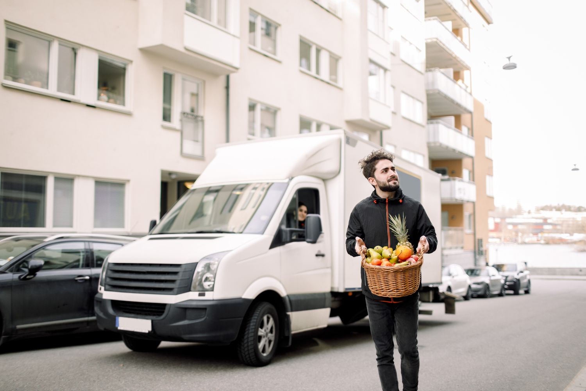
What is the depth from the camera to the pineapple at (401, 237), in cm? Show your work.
Opposite edges: (396, 215), (406, 260)
Actual span across the view ≈ 36.2 cm
Apparent span = √((406 - 396)² + (260 - 215)²) = 46 px
Focal length ≈ 620 px
Distance = focal length × actual span / apparent span = 620 × 36.2 / 46 = 487.9 cm
